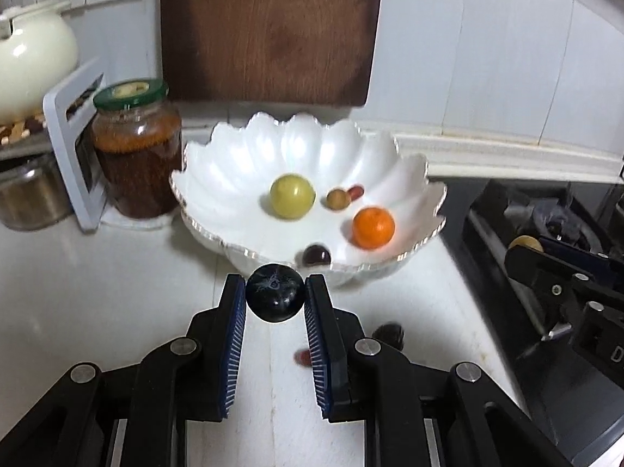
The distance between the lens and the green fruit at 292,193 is 34.8 cm.
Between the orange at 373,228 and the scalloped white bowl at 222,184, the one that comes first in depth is the orange.
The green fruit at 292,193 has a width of 4.8 cm.
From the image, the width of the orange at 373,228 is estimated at 4.3 cm.
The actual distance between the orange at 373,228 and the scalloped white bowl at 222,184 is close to 18.2 cm.
